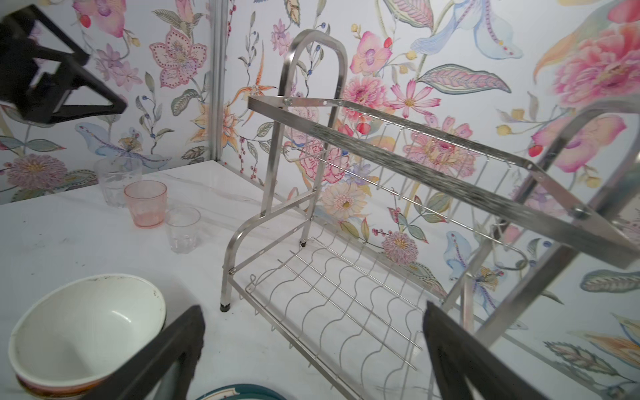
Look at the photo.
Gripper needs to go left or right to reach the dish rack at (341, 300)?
right
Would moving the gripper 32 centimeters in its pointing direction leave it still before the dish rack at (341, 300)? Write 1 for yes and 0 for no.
0
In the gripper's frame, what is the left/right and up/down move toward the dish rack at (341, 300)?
6.3 centimeters to the right; 30.3 centimeters down
